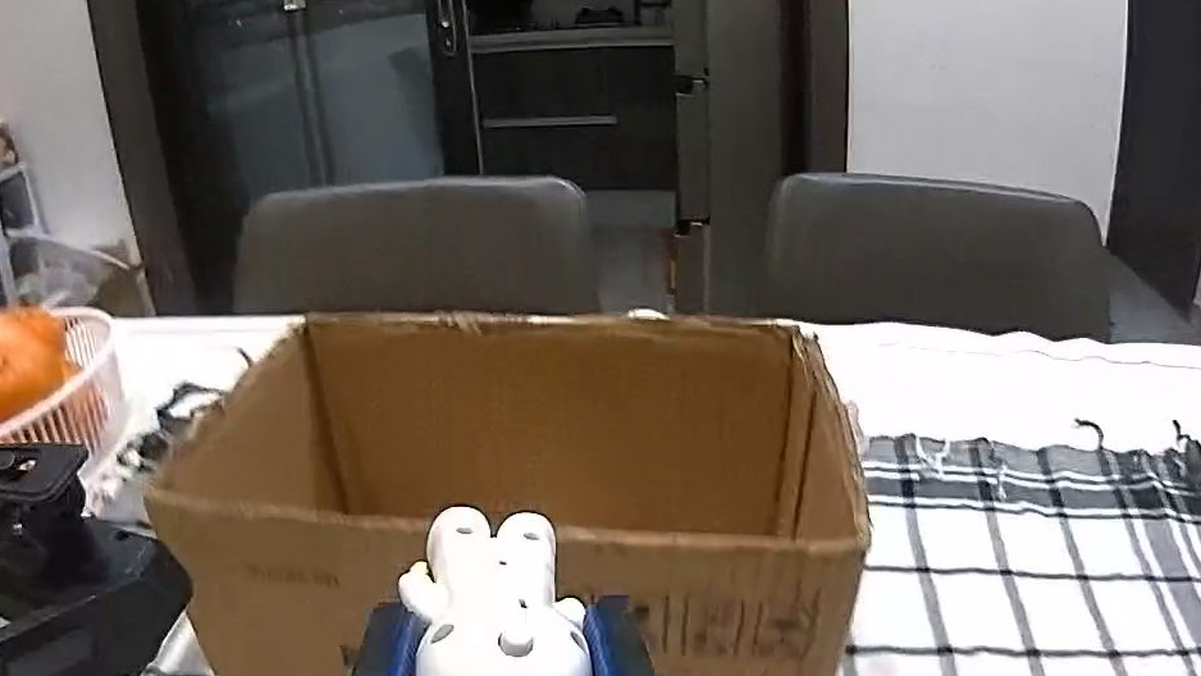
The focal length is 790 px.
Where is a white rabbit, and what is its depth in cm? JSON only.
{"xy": [502, 668], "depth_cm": 10.1}
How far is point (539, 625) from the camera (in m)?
0.107
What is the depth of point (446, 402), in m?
0.365
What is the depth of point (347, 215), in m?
0.748
